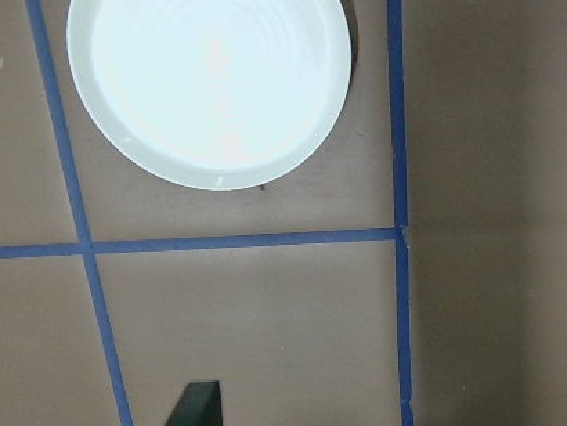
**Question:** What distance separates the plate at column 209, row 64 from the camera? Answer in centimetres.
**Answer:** 43.7 centimetres.

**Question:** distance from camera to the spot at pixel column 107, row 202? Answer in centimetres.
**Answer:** 48.8 centimetres.

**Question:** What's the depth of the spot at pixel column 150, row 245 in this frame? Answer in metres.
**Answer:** 0.498 metres.

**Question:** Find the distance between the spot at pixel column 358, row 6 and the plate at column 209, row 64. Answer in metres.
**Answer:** 0.108 metres.

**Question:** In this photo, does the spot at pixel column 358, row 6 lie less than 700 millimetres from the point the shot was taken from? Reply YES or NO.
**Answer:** YES.

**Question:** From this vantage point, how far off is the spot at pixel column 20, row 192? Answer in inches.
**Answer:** 19.4 inches.

